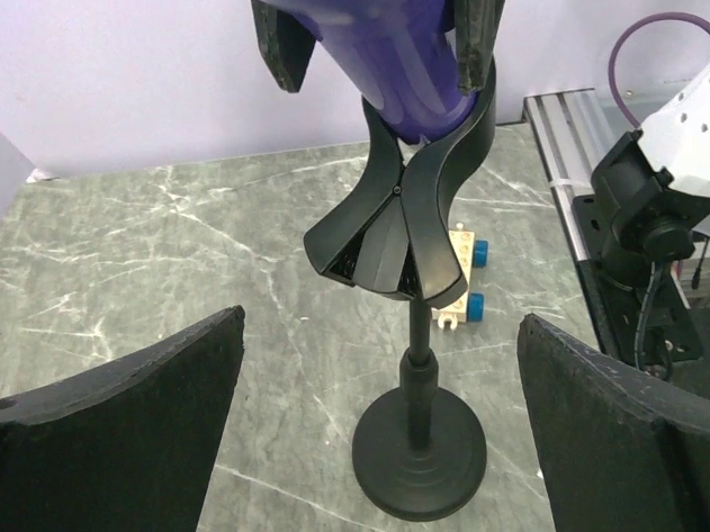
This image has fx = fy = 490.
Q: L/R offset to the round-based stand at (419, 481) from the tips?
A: right by 21 mm
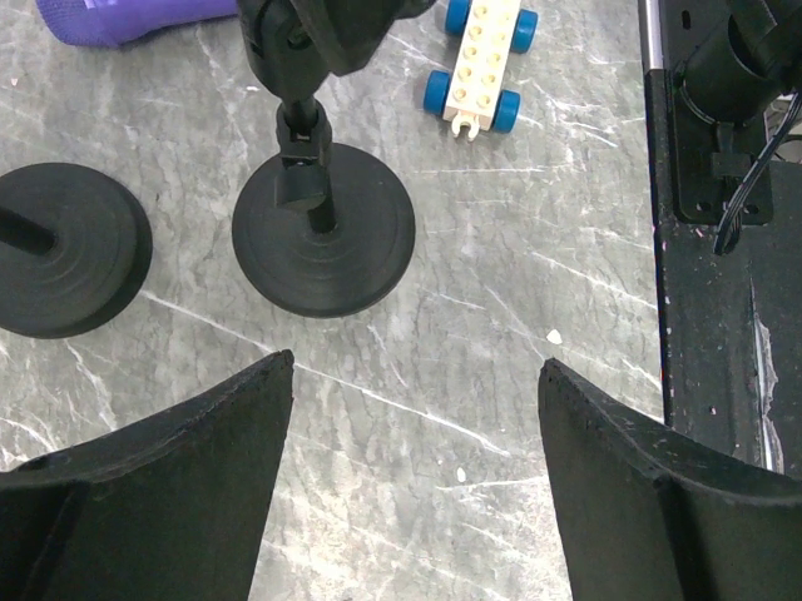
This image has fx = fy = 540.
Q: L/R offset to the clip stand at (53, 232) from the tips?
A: left by 225 mm
